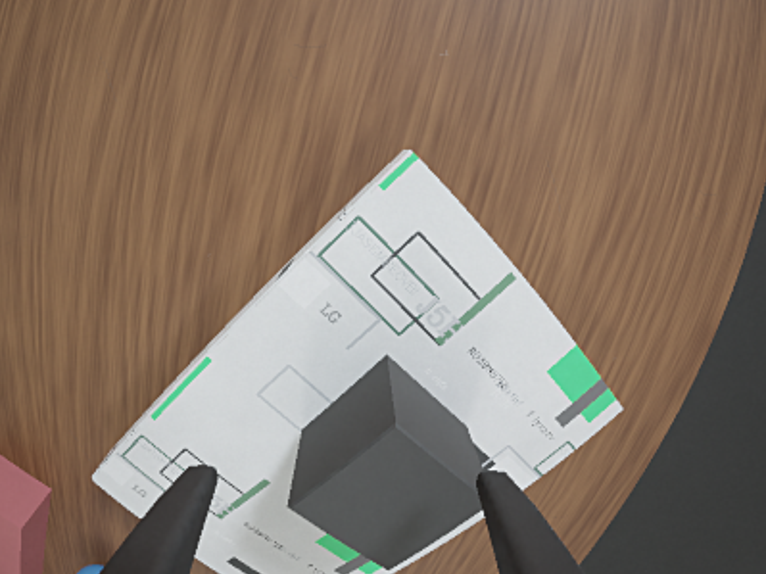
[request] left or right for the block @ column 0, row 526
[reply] left
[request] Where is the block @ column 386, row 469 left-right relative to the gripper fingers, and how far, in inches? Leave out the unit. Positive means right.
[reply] 0.4
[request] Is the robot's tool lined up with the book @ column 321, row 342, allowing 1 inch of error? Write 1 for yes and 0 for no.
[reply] 1
